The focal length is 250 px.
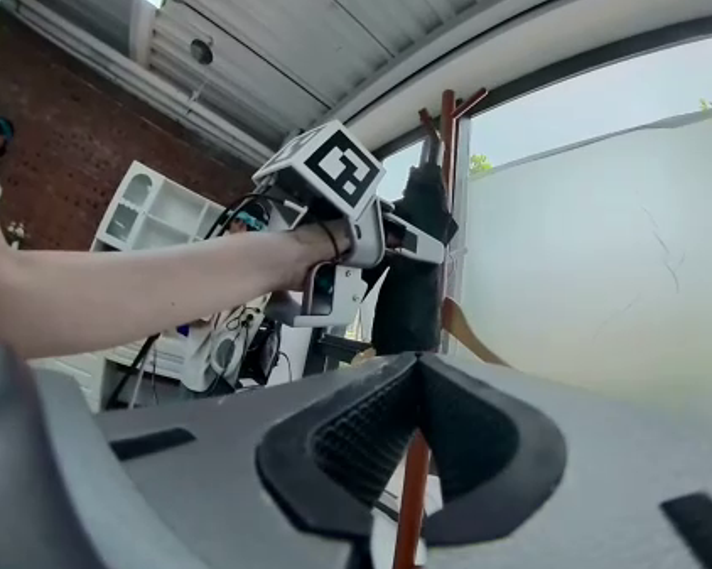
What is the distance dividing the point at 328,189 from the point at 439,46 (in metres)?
1.528

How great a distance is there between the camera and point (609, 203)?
22.98 inches

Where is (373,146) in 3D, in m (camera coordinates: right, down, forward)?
(0.109, -1.113, 1.865)

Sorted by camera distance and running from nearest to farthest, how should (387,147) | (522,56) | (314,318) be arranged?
(314,318)
(522,56)
(387,147)

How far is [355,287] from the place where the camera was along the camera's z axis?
22.4cm

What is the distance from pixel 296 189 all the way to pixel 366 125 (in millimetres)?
1806

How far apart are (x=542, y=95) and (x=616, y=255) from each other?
98.0 centimetres

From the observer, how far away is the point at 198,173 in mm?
2168

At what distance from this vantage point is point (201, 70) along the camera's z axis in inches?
67.05

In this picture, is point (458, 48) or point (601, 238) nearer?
point (601, 238)

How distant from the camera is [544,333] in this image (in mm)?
754

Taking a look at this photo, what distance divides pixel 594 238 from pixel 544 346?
0.430 m

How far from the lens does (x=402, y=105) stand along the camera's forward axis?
137.9 centimetres

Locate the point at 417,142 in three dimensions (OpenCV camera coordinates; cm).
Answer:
(41.0, -100.3, 157.9)

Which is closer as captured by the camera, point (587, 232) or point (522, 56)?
point (587, 232)

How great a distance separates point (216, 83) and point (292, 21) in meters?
1.097

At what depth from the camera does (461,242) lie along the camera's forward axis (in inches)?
42.52

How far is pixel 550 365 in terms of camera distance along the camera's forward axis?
0.715 meters

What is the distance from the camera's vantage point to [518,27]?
64.3 centimetres

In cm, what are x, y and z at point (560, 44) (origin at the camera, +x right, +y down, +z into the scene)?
(95.0, -114.2, 61.7)

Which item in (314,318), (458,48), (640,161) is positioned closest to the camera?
(314,318)

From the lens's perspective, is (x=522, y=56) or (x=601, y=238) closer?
(x=601, y=238)

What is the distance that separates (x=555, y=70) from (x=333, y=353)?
2.045 metres
